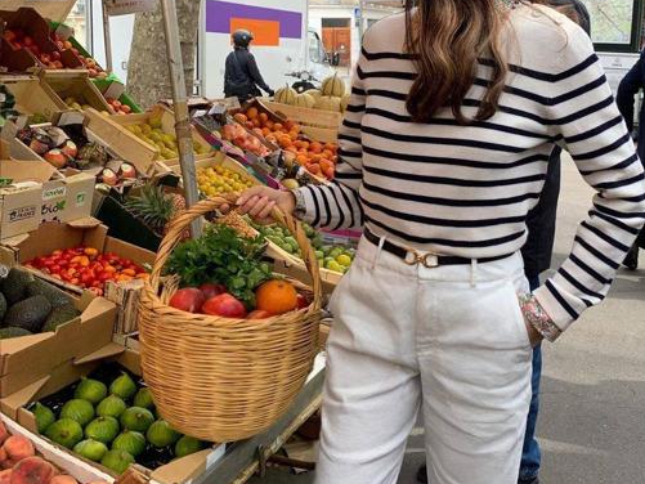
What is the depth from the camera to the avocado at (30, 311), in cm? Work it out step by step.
Edges: (6, 314), (49, 313)
Physical size parallel to the image plane: about 14.2 cm
Size in the image = sqrt((49 - 6)^2 + (314 - 313)^2) = 43 px
Focal length: about 750 px
Distance from the camera = focal length * physical size / size in the image = 750 * 14.2 / 43 = 247.7 cm
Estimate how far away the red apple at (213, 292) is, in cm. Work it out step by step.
Edges: (203, 299), (225, 289)
Physical size parallel to the image plane: about 6.4 cm
Size in the image = sqrt((225 - 203)^2 + (299 - 289)^2) = 24 px
Distance from the camera = focal length * physical size / size in the image = 750 * 6.4 / 24 = 200.0 cm
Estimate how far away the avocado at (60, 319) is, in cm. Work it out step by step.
Edges: (41, 331), (77, 309)
Physical size parallel to the image plane: about 13.9 cm
Size in the image = sqrt((77 - 41)^2 + (331 - 309)^2) = 42 px
Distance from the camera = focal length * physical size / size in the image = 750 * 13.9 / 42 = 248.2 cm
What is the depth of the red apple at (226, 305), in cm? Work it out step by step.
Edges: (201, 307), (246, 312)
Physical size parallel to the image plane: about 11.4 cm
Size in the image = sqrt((246 - 201)^2 + (312 - 307)^2) = 45 px
Distance from the camera = focal length * physical size / size in the image = 750 * 11.4 / 45 = 190.0 cm
